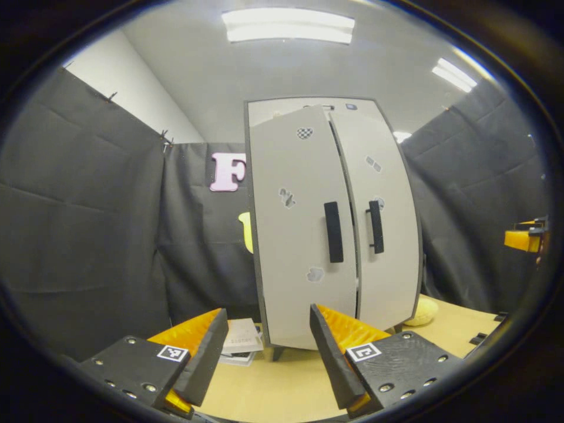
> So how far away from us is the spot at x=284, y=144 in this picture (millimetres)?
Its depth is about 536 mm.
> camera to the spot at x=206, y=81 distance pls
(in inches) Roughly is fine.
Somewhere near 67 in.
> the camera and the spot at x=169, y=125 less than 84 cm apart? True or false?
False.
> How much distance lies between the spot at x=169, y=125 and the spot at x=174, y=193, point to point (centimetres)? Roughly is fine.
Around 148 cm, point to point.
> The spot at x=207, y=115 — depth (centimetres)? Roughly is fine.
The depth is 241 cm.
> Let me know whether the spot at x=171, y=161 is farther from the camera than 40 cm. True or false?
True.
